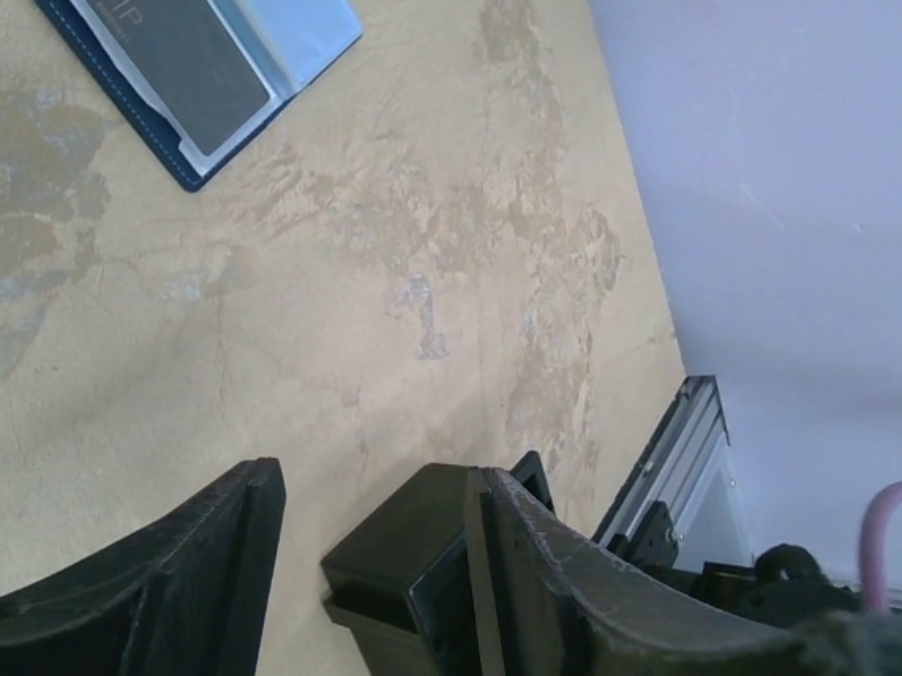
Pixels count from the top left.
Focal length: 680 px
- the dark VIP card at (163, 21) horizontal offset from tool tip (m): left 0.100
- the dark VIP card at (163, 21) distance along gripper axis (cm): 23.1
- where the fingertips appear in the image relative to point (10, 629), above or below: above
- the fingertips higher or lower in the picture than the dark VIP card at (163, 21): lower
